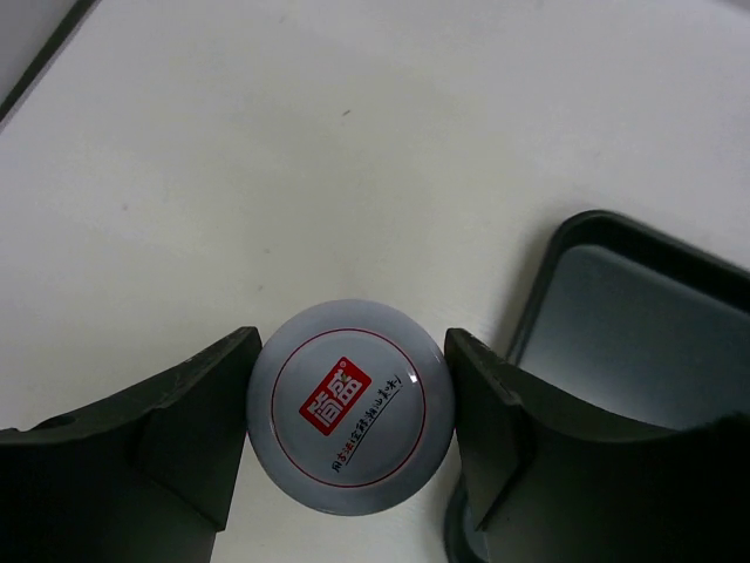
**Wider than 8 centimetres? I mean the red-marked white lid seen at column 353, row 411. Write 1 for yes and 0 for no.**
0

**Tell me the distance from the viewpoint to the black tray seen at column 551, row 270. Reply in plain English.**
I'd say 28.8 centimetres.

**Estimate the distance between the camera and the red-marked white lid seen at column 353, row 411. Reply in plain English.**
12.1 centimetres, roughly.

